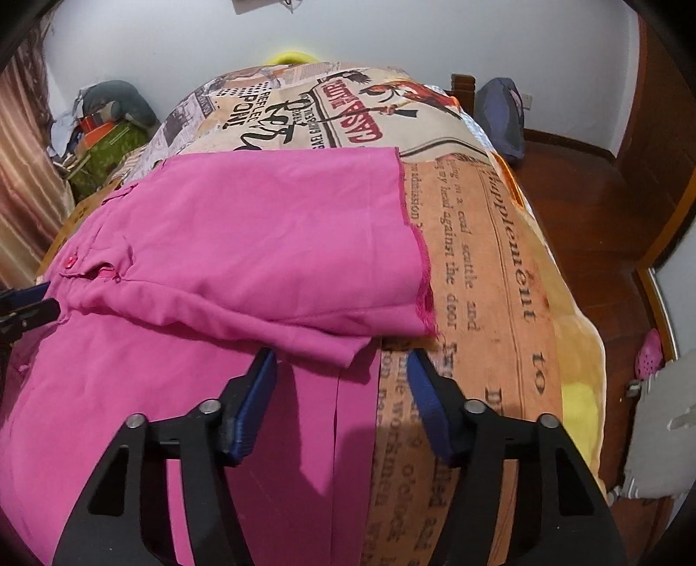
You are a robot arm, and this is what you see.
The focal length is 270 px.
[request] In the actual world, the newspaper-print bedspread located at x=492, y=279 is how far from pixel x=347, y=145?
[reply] about 7.8 in
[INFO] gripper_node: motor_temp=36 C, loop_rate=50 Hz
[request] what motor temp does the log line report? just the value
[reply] 36 C
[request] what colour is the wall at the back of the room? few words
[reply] White or pale grey
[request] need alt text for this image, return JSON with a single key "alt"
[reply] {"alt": "Wrist-camera view of a pink garment spread on a bed with a newspaper-style cover"}
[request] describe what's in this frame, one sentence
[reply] A gripper's black and blue fingers are over a bed where a pink garment lies partly folded on a printed-text cover, with a wooden floor and a pale wall behind.
